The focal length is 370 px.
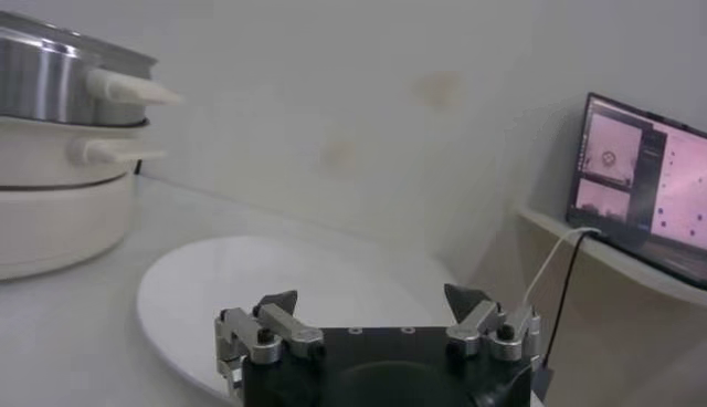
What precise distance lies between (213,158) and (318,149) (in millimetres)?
199

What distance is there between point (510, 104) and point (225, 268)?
2.008 feet

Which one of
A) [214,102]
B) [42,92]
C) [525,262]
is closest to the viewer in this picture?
[42,92]

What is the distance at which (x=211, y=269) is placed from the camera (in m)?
0.421

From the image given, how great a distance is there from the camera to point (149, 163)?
68.3 centimetres

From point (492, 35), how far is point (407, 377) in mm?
717

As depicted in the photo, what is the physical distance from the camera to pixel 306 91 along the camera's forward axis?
677mm

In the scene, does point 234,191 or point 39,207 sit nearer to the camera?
point 39,207

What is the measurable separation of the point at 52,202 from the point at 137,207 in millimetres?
246

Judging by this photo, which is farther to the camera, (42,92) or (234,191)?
(234,191)

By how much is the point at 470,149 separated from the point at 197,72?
1.787 ft

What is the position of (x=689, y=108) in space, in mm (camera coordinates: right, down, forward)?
(704, -214, 761)

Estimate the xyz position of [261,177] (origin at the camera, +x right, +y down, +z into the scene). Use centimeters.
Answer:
(-18.4, -6.3, 70.4)

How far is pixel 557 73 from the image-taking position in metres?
0.715

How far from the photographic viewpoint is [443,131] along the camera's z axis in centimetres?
71.9

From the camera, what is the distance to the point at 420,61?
0.683 meters

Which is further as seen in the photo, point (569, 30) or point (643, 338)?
point (643, 338)

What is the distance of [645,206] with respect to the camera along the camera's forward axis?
2.297 feet

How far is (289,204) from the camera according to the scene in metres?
0.723

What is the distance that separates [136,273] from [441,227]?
56.3 cm

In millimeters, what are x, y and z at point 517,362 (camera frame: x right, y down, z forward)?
(65, 61, 146)

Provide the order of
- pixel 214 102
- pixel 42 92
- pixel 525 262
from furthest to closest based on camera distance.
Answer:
pixel 525 262, pixel 214 102, pixel 42 92

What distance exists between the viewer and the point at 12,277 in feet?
1.037
